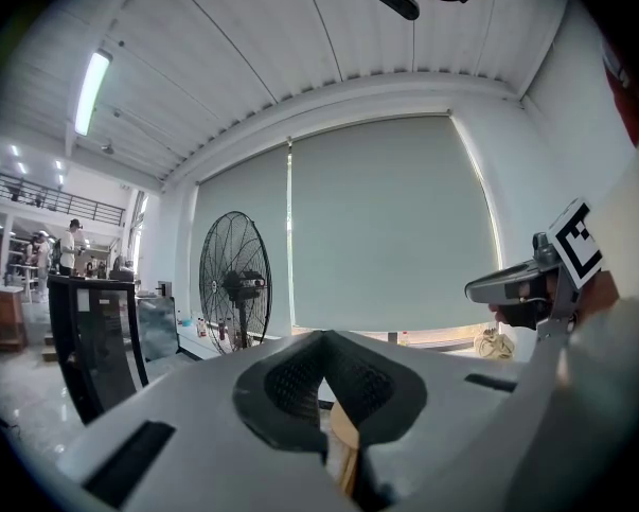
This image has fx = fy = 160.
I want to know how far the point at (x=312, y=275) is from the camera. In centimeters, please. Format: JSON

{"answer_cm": 132.2}

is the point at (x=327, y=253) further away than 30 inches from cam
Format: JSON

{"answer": true}

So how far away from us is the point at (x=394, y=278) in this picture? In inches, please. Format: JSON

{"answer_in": 43.8}

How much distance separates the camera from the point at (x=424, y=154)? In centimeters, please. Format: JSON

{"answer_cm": 109.3}

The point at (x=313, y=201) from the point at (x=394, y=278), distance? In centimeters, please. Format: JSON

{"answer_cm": 92.5}

